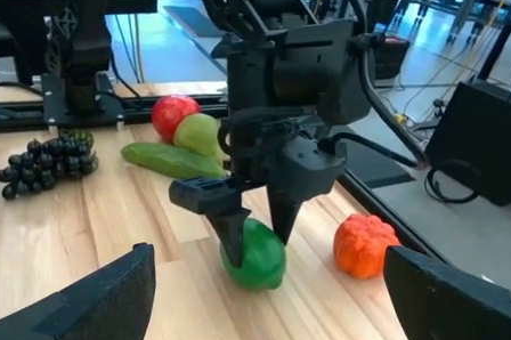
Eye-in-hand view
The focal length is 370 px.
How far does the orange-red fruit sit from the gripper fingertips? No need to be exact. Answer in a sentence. I estimate 35 cm.
